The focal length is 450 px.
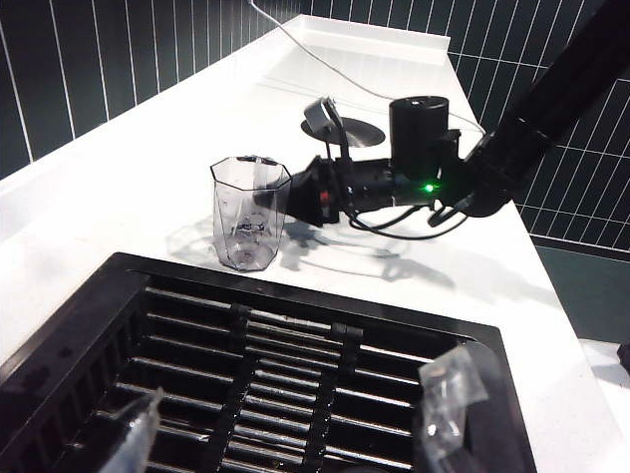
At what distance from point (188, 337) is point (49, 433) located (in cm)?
15.0

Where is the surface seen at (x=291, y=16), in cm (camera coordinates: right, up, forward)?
(-8.1, 76.8, 159.2)

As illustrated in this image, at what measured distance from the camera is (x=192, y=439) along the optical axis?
0.383 metres

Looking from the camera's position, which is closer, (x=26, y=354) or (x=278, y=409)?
(x=26, y=354)

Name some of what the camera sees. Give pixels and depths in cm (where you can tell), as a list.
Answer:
- mug (248, 212): 44.0 cm
- thin white cable (294, 42)
- sink (294, 336): 43.7 cm

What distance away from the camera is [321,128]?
1.573 feet

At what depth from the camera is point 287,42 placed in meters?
1.474

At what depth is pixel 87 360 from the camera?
362 mm

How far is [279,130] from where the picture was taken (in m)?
0.848

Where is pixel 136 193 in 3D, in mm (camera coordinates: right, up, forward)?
(-231, 56, 590)

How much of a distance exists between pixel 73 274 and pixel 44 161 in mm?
157

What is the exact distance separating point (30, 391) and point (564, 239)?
2172mm

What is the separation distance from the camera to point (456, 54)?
68.46 inches

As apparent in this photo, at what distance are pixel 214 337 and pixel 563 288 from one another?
1760 millimetres

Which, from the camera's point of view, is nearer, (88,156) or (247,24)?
(88,156)

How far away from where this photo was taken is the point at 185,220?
1.808 ft

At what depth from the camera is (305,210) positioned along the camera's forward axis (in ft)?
1.661

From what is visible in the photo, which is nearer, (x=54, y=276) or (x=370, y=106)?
(x=54, y=276)
